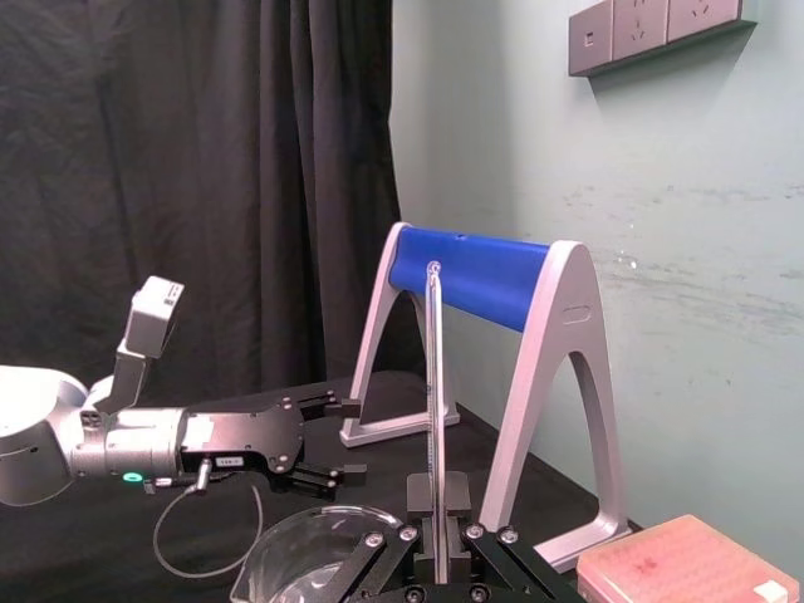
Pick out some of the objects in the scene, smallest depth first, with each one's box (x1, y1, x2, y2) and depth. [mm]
clear glass beaker: [230, 505, 401, 603]; 296 mm
blue and white rack: [340, 222, 629, 572]; 347 mm
pink plastic box: [577, 515, 799, 603]; 348 mm
wall power socket: [613, 0, 670, 60]; 652 mm
black curtain: [0, 0, 399, 403]; 1141 mm

